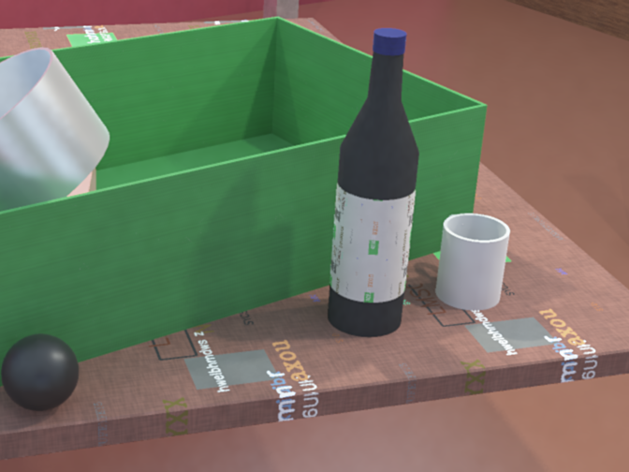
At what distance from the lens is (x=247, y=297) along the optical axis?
47.06 inches

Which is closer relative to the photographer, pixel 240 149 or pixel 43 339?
pixel 43 339

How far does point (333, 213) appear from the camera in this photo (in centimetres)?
122.5

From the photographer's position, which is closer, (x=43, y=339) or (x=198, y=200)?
(x=43, y=339)

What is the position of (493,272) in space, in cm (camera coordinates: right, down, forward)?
(18.6, 3.7, 121.9)

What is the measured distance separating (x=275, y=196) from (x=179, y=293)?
0.137 m

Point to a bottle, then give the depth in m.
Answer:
[374, 202], 1.105 m

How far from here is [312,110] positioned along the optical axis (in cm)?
156.4

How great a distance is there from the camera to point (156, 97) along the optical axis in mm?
1511

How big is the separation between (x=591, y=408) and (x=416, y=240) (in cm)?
124.7

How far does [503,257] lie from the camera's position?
1221 millimetres

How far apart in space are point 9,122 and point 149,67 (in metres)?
0.488

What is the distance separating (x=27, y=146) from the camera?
3.377 ft

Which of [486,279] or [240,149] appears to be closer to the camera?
[486,279]

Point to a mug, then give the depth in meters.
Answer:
[472,261], 1.208 meters

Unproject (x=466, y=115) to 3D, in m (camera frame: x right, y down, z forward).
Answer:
(0.167, -0.132, 1.292)

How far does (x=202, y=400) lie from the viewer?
41.38 inches

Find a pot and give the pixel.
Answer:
(15, 145)

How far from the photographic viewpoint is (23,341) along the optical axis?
3.281 ft

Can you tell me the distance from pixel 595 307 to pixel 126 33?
3.661ft
